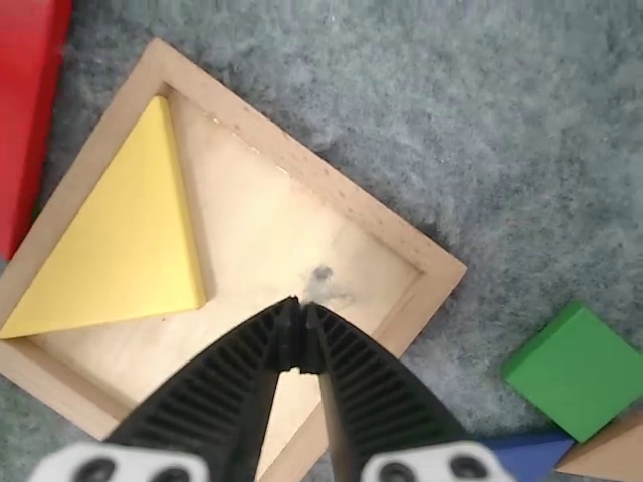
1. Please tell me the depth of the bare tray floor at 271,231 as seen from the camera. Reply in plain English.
Roughly 151 mm.
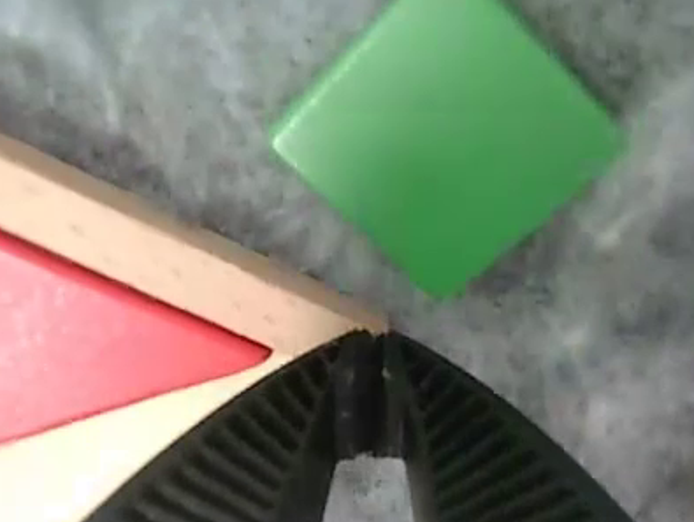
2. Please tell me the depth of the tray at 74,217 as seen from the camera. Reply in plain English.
Roughly 117 mm.
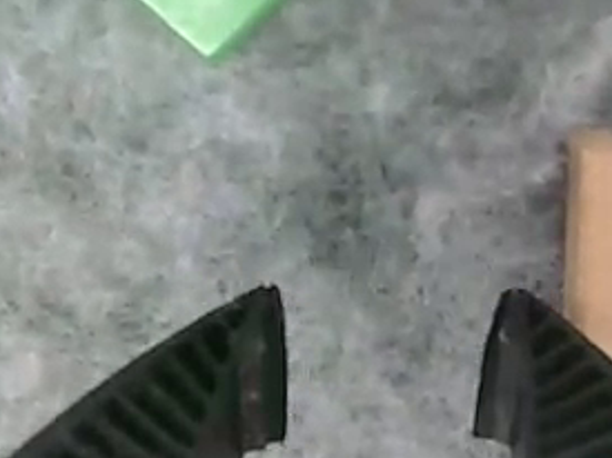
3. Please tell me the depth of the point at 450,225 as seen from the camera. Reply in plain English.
Roughly 131 mm.
